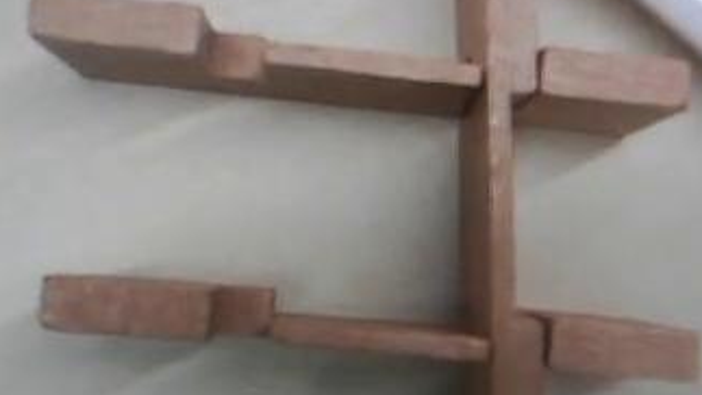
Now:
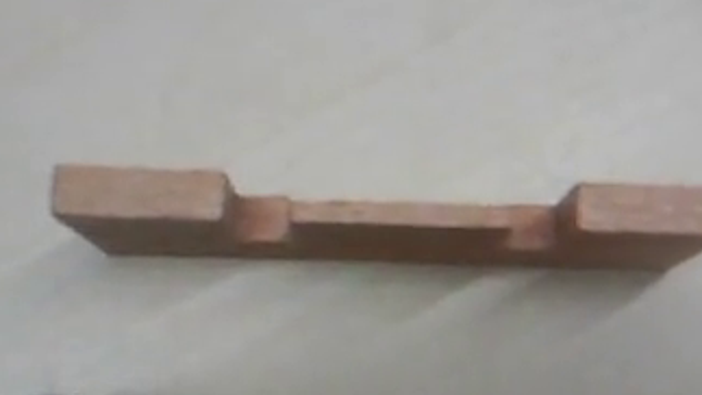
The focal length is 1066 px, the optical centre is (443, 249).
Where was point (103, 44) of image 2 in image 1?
out of view
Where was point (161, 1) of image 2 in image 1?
out of view
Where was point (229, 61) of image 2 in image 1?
out of view
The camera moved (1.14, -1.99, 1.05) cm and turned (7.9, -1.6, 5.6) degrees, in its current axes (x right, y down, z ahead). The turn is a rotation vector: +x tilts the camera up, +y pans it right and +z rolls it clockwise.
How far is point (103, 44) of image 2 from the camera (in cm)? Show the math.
Same point in image 1: out of view, so can't triangulate
Depth by eye ≈ 14.3 cm
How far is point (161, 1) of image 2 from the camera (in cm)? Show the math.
Same point in image 1: out of view, so can't triangulate
Depth by eye ≈ 14.4 cm
